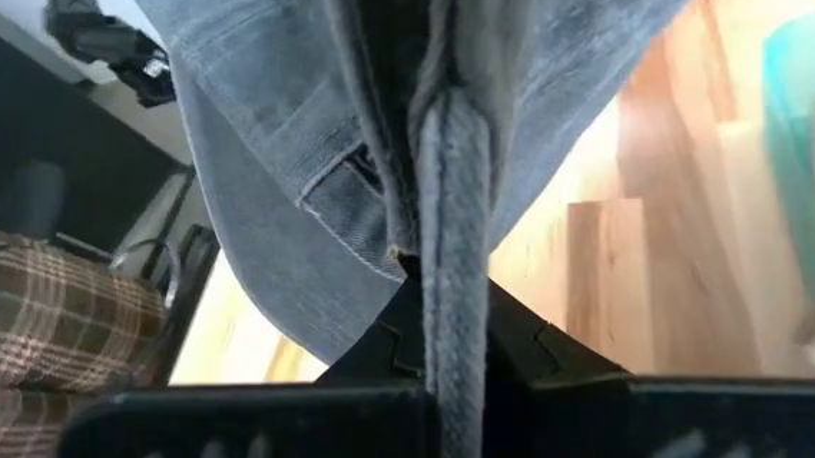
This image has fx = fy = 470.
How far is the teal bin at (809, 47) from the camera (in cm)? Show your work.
Real size ≈ 13.4 cm
Edges: (809, 16), (809, 299)
Apparent size = 299 − 16 = 283 px
Distance = focal length × real size / apparent size = 470 × 13.4 / 283 = 22.3 cm
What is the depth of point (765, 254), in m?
0.23
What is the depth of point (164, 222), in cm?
199.9
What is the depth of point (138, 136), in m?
1.91
